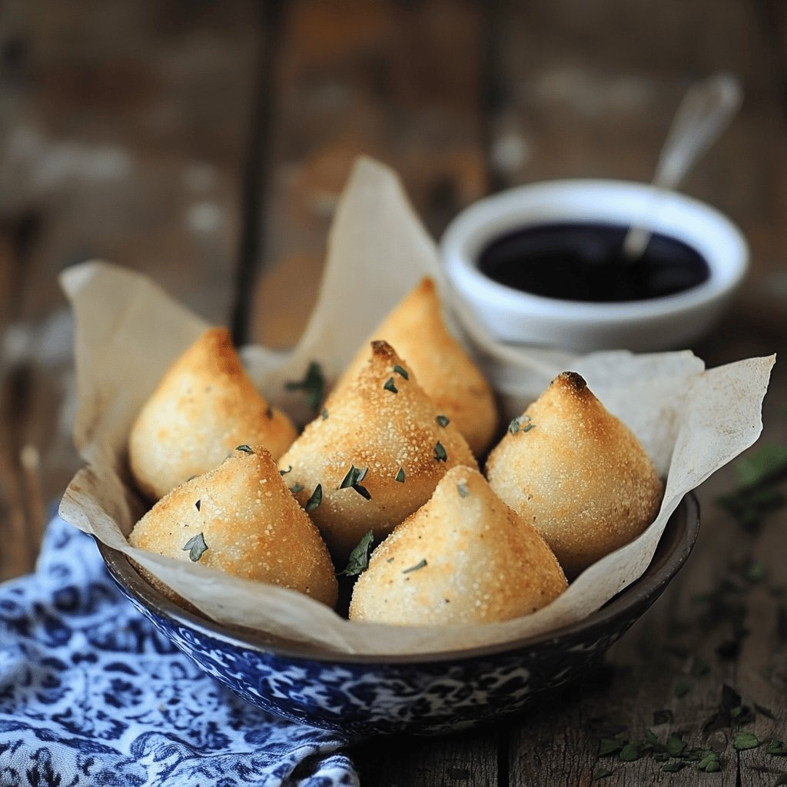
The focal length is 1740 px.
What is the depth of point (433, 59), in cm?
85.8
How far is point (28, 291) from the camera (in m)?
0.695
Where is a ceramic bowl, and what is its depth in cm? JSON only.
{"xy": [409, 678], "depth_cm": 39.5}
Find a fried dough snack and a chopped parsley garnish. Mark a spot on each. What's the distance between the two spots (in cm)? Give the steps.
Fried dough snack: pixel (371, 453), depth ~ 43.9 cm
Chopped parsley garnish: pixel (310, 386), depth ~ 51.7 cm
Difference in the image plane ~ 2.6 cm
Depth difference = 51.7 - 43.9 = 7.8 cm
Distance = sqrt(difference in the image plane**2 + depth difference**2) = sqrt(2.6**2 + 7.8**2) = 8.2 cm
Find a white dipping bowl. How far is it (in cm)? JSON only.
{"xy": [594, 317], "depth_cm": 58.2}
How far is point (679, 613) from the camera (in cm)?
50.0
